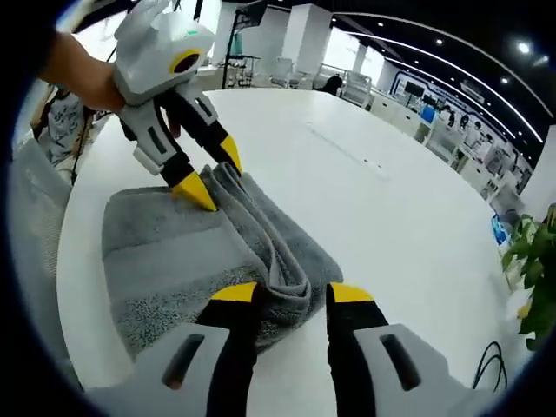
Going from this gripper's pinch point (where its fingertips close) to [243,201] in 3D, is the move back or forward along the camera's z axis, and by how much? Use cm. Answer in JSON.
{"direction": "forward", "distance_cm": 5.0}

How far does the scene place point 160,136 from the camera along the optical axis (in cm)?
12.2

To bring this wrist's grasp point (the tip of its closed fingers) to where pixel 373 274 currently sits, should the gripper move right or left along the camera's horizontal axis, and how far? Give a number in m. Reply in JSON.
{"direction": "right", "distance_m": 0.082}

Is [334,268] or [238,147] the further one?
[238,147]

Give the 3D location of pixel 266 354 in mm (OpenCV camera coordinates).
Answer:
(-17, 119, 107)

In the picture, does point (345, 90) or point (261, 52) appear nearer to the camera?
point (345, 90)

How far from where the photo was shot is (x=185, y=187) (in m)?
0.145

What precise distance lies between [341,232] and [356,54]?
22.371 feet

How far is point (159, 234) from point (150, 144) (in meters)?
0.080

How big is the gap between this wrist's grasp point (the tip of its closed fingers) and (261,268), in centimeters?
3.2

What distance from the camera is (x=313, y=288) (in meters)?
0.130

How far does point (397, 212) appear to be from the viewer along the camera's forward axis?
0.260 meters

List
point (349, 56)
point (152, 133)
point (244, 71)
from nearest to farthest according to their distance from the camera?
point (152, 133), point (244, 71), point (349, 56)

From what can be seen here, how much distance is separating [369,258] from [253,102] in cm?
58.1

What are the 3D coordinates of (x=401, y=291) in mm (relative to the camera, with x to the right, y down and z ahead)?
(130, 100, 162)

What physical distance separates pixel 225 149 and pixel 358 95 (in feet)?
9.359

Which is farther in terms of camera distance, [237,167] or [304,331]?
[237,167]

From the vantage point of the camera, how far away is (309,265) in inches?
5.92

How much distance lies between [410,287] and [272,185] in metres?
0.224

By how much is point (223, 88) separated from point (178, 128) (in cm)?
195.2

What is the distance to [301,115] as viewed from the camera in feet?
1.654

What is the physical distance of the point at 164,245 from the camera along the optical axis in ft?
0.433

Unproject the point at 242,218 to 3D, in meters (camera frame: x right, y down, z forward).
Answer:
(-0.040, 0.014, 0.163)

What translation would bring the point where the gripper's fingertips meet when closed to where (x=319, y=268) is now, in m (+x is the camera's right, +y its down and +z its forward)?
(0.016, 0.001, 0.022)

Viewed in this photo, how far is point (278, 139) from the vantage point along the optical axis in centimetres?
35.6

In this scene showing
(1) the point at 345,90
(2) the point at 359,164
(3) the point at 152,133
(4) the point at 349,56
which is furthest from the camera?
(4) the point at 349,56

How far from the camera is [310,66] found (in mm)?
3595
